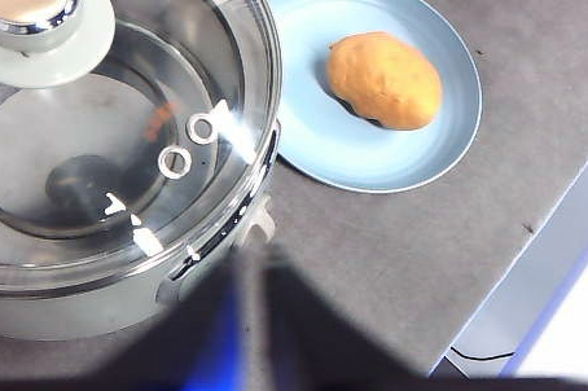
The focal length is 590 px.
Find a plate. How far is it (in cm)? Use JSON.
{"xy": [435, 145], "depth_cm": 47.1}
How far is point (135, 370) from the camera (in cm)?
7.9
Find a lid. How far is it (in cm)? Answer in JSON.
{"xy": [48, 67], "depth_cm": 27.0}
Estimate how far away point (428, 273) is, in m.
0.433
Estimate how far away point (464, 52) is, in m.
0.498
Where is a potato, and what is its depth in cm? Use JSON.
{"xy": [384, 79], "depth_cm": 43.9}
